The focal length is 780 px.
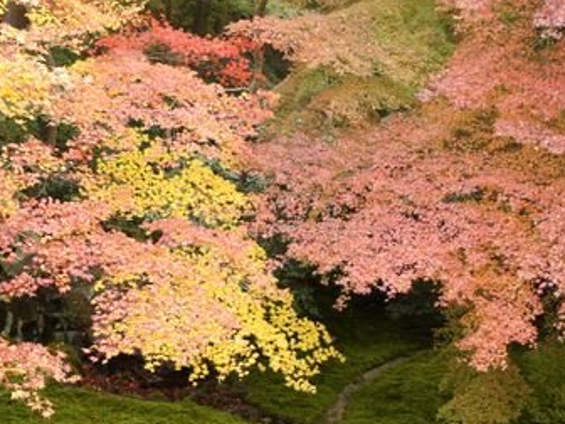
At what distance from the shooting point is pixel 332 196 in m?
14.6

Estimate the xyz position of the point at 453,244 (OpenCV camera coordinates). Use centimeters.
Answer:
(262, 52, 1239)

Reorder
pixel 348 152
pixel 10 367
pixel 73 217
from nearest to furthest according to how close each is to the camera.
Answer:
pixel 10 367
pixel 73 217
pixel 348 152

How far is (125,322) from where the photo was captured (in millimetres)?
12136

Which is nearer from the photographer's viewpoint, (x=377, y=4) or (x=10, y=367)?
(x=10, y=367)

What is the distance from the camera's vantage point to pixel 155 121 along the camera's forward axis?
44.6ft

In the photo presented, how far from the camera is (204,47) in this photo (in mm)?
17075

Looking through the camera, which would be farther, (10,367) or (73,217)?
(73,217)

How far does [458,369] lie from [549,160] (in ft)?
16.5

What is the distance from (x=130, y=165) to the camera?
14.2 meters

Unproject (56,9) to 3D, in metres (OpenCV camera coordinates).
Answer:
(-4.07, -3.65, 13.86)

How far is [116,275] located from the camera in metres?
12.2

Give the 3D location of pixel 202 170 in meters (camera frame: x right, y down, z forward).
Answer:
(-1.48, -0.76, 14.31)

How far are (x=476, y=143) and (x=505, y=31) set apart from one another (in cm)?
187

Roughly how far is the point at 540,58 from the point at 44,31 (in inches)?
311

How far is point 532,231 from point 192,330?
5380 mm

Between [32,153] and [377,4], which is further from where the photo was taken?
[377,4]

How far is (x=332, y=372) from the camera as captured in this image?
20.0 metres

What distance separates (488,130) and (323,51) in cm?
332

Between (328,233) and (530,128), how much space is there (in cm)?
390

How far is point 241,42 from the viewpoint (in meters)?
18.3

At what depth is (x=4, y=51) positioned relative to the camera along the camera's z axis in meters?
8.37

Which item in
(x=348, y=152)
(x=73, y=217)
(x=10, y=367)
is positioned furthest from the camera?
(x=348, y=152)
